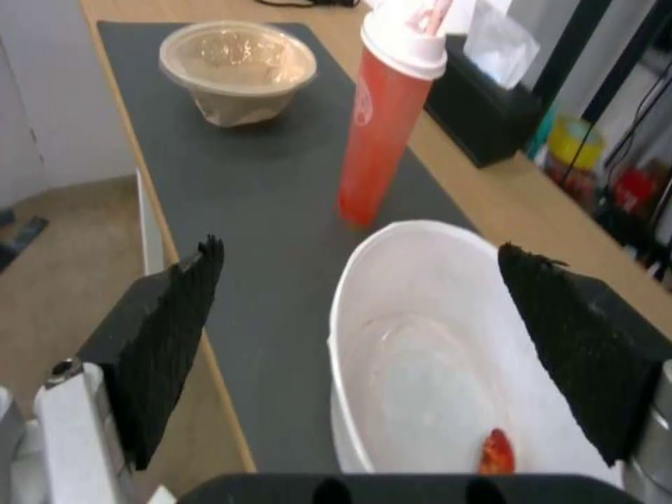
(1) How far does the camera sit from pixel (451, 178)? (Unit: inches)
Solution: roughly 22.5 in
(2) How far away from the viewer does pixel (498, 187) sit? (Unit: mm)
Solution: roughly 593 mm
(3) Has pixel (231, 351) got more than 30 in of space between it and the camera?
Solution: no
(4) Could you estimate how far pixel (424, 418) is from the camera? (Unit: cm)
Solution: roughly 33.1 cm
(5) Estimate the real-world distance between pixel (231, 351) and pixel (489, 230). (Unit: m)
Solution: roughly 0.399 m
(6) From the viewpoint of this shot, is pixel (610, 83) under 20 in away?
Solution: no
